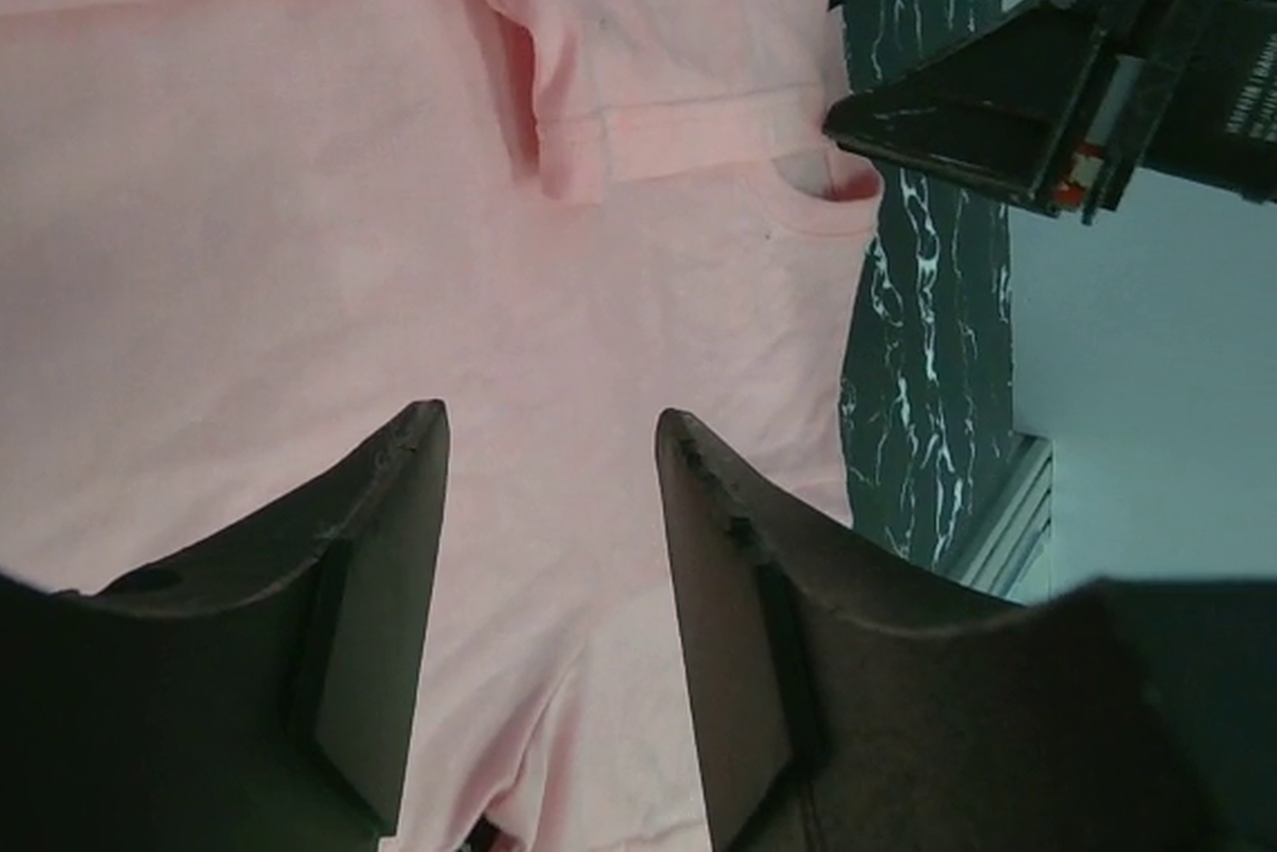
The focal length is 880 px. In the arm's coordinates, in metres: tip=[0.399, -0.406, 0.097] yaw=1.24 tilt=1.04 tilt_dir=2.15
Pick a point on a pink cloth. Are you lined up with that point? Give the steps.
Pink cloth: pixel (198, 178)
Going straight down, the gripper lands at: (315, 375)
Offset right in the picture ≈ -0.027 m
Offset up in the picture ≈ 0.044 m
Picture right, in the arm's axes = (cos(yaw), sin(yaw)) = (cos(1.24), sin(1.24)) = (0.325, 0.946)
Picture up, in the arm's axes = (-sin(yaw), cos(yaw)) = (-0.946, 0.325)
Move = offset right × picture right + offset up × picture up = -0.027 × (0.325, 0.946) + 0.044 × (-0.946, 0.325) = (-0.050, -0.011) m
Target = tip + move = (0.399, -0.406) + (-0.050, -0.011) = (0.349, -0.417) m
Length of the move = √((-0.050)² + (-0.011)²) = 0.051 m
Lined up (within 0.02 m)? 0.051 ≥ 0.02, so no
